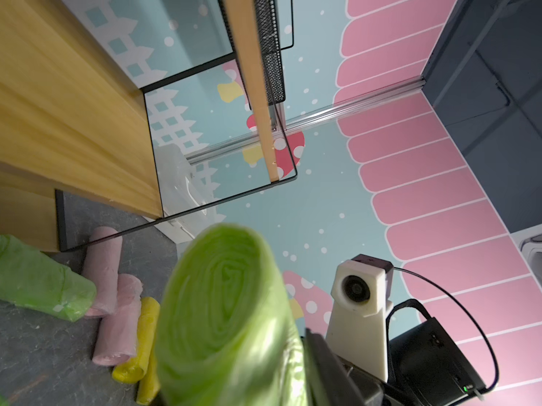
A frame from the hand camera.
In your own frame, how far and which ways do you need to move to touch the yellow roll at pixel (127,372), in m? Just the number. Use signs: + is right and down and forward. -0.205, 0.311, 0.182
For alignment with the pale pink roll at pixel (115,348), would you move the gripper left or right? left
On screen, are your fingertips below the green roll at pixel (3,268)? yes
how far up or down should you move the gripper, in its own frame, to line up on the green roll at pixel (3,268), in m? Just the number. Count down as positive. 0.074
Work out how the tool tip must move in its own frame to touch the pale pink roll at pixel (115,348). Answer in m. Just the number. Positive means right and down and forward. -0.208, 0.250, 0.179
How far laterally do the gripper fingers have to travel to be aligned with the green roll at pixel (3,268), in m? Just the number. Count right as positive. -0.258
